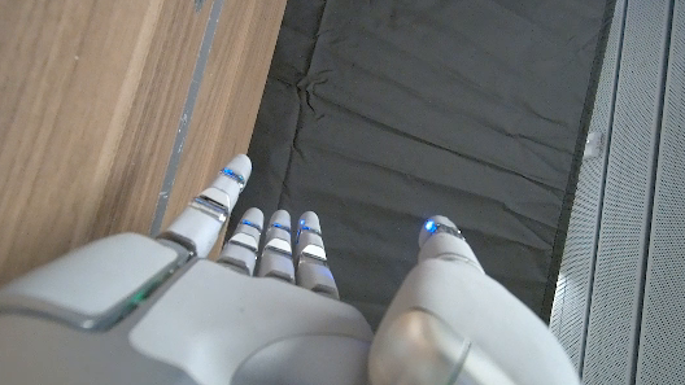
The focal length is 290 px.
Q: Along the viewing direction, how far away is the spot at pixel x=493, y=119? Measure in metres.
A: I'd estimate 0.77 m.
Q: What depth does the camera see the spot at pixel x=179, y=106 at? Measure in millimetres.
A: Maybe 231 mm.
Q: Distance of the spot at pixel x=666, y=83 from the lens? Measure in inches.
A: I'd estimate 52 in.
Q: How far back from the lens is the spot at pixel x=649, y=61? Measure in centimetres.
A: Roughly 138 cm.
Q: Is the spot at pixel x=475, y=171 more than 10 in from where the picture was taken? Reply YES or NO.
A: YES
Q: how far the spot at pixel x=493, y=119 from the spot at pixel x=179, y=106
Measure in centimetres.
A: About 76 cm apart.
